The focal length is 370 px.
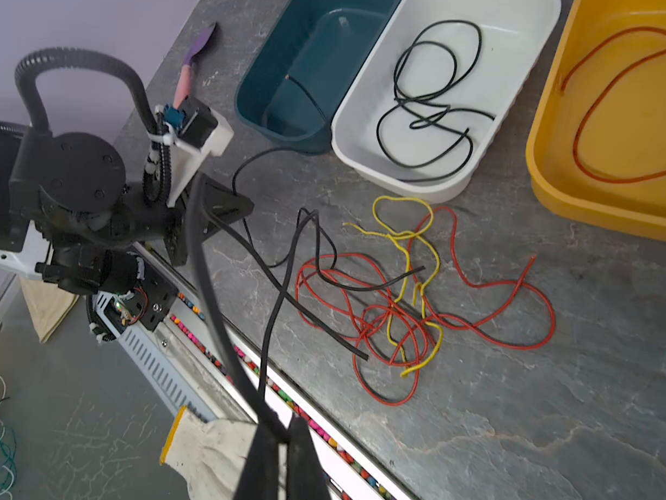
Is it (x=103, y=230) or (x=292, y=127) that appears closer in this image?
(x=103, y=230)

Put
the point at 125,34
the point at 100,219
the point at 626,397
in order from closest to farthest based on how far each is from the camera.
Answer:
the point at 100,219 < the point at 626,397 < the point at 125,34

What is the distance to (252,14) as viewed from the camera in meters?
0.623

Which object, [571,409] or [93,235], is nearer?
[93,235]

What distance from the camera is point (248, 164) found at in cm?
53.7

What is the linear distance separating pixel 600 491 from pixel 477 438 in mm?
88

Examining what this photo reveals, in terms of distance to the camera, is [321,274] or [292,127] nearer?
[321,274]

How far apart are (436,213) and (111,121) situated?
2.162ft

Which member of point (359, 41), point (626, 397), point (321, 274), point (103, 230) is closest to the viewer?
point (103, 230)

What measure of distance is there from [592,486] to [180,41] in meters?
0.838

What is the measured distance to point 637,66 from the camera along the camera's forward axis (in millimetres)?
399

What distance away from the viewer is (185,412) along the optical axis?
45.5 centimetres

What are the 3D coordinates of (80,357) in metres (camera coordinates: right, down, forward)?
(-0.409, 0.163, 0.549)

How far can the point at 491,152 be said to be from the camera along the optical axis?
0.428m

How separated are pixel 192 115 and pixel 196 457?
1.225 ft

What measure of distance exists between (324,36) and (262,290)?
368mm

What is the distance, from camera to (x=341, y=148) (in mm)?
426

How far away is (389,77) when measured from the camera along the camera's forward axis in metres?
0.475

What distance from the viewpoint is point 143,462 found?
46.8cm

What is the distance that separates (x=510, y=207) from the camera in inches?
16.06

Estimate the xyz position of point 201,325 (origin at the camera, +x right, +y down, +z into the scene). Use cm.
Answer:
(-18.5, 9.9, 49.6)

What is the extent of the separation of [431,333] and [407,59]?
0.318 metres

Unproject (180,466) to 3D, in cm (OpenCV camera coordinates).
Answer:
(-18.8, 24.8, 44.1)
